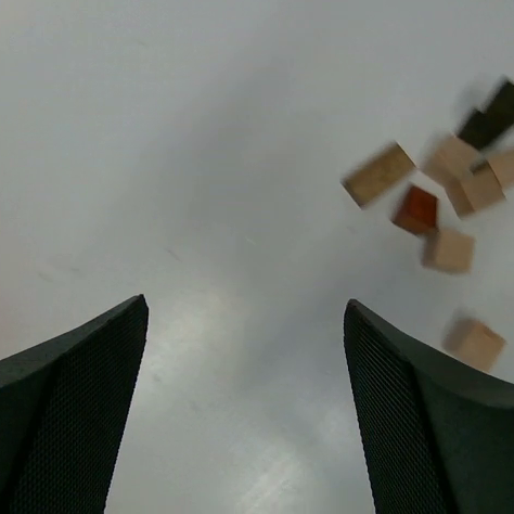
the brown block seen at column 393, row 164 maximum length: 0.063 metres
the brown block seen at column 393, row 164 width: 0.030 metres
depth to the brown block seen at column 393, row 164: 0.383 metres
